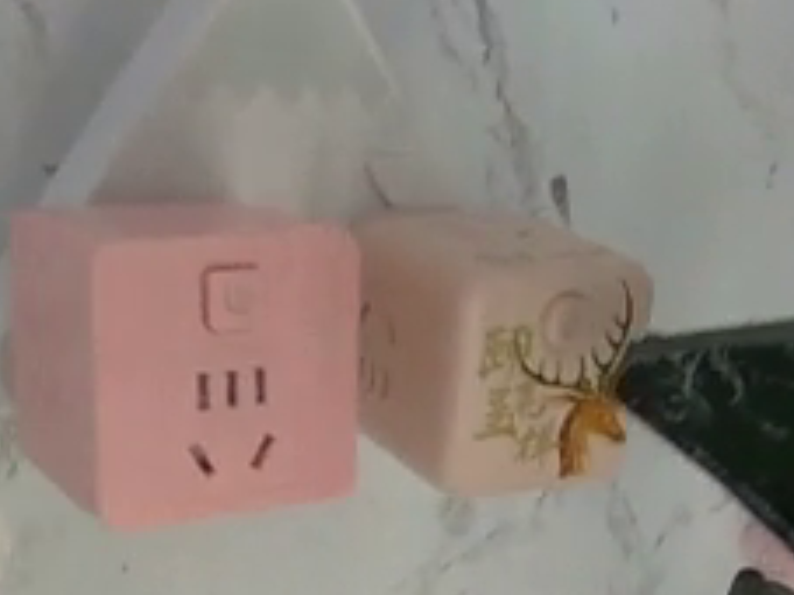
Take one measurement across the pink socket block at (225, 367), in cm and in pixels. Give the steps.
True span ≈ 7.6 cm
Opposite edges: (8, 367), (355, 367)
Apparent span = 355 - 8 = 347 px
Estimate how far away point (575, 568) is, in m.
0.45
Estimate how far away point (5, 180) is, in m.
0.35
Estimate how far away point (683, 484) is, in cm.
47.0
